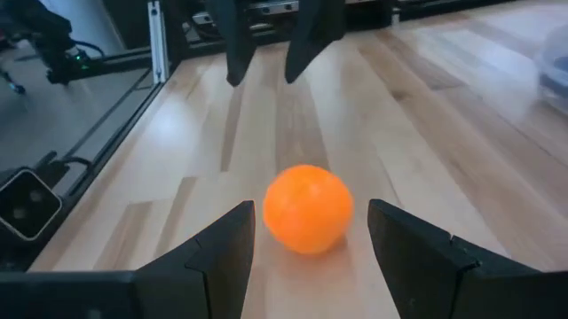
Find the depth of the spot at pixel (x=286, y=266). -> 0.174 m.
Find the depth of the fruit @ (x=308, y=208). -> 0.153 m.
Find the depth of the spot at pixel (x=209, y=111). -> 0.363 m.
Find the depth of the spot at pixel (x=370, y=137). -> 0.265 m.
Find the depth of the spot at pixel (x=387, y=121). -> 0.282 m.
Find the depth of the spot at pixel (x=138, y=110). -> 0.402 m.
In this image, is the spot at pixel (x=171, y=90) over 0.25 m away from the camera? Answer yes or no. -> Yes.
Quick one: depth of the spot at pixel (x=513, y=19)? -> 0.447 m.
